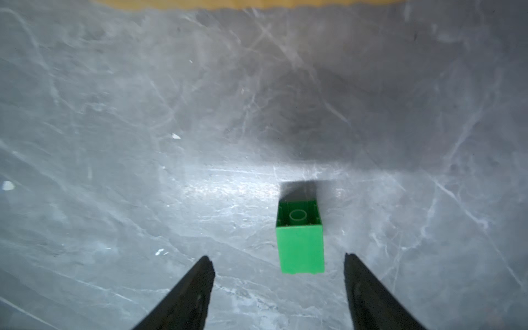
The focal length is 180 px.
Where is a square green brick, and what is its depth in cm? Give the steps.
Position in the image: (299, 226)
Opposite edges: (277, 238), (322, 236)
Size in pixels = sqrt((322 - 277)^2 + (238 - 236)^2) = 45 px
Real size ≈ 3.0 cm
Depth = focal length * real size / size in pixels = 180 * 3.0 / 45 = 12.0 cm
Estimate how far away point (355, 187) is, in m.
0.14
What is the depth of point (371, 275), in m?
0.08
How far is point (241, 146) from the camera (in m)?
0.14
